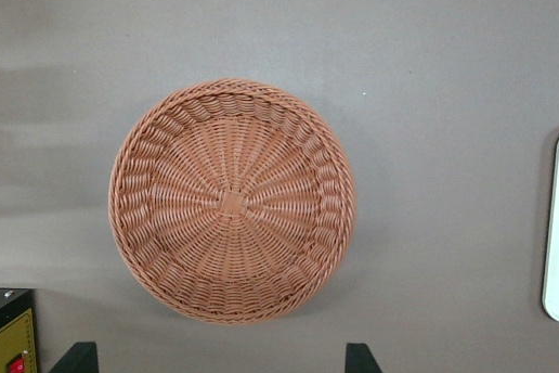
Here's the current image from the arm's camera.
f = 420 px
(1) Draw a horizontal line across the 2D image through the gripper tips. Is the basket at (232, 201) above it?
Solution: yes
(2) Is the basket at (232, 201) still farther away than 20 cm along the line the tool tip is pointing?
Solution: yes
